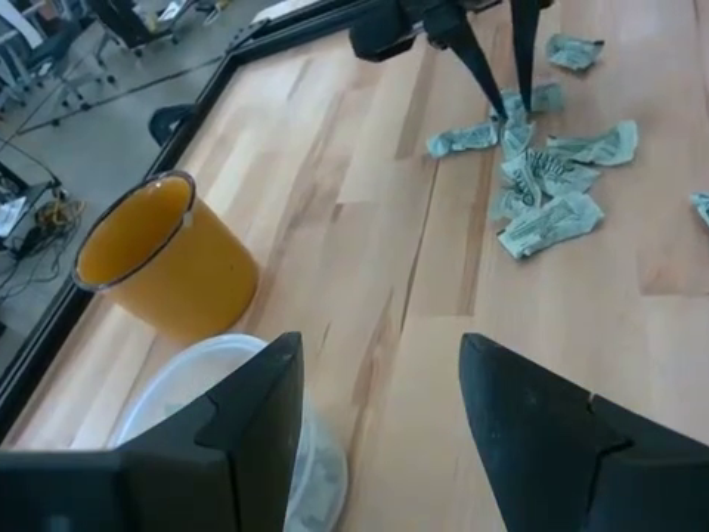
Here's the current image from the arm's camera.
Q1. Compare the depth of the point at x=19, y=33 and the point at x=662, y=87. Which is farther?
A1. The point at x=19, y=33

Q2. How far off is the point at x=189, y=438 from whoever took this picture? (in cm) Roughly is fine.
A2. Roughly 6 centimeters

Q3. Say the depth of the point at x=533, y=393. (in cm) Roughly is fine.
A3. Roughly 8 centimeters

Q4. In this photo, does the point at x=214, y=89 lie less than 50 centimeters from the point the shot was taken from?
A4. Nope

